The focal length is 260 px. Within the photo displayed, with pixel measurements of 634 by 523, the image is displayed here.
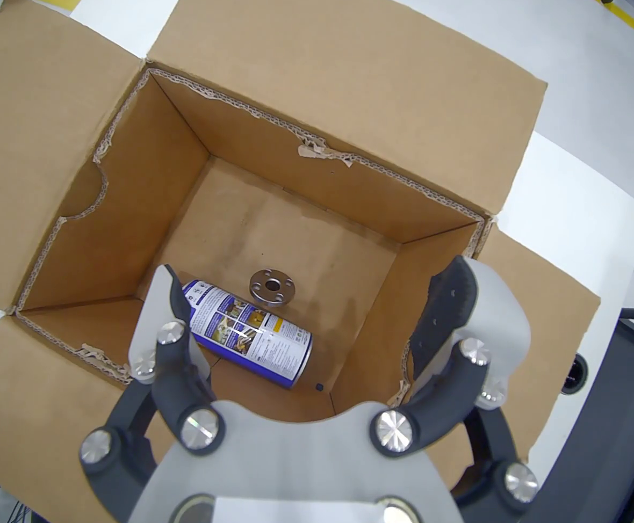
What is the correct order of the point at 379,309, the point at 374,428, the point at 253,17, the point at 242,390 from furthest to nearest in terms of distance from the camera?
the point at 379,309 → the point at 242,390 → the point at 253,17 → the point at 374,428

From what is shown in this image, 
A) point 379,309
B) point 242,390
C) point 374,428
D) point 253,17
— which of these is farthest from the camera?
point 379,309

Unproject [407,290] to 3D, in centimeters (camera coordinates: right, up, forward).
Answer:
(9.1, -3.0, 26.6)

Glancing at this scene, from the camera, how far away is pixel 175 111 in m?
0.24

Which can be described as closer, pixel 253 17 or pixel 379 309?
pixel 253 17

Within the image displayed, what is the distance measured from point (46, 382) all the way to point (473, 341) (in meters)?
0.27

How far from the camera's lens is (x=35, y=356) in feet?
0.55

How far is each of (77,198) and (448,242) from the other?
0.31m

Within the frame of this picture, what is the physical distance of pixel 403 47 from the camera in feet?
0.61

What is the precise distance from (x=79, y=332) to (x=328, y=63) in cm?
29.4

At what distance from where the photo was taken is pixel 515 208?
368 millimetres

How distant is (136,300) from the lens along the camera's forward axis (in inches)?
12.32

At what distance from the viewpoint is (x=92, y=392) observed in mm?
170

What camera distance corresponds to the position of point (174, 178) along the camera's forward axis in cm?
29.1

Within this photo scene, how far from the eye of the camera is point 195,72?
0.19 meters

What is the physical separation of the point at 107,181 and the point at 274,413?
25.2 cm

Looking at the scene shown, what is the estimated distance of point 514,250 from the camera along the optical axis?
0.645 feet

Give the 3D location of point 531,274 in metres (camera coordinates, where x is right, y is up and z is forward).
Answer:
(0.169, -0.011, 0.199)

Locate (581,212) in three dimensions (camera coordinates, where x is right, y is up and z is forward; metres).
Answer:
(0.406, 0.074, 0.374)

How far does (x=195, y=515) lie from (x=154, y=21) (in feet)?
1.79

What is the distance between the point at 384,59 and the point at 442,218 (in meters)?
0.14

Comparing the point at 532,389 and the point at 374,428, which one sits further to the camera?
the point at 532,389

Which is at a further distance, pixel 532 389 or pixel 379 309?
pixel 379 309
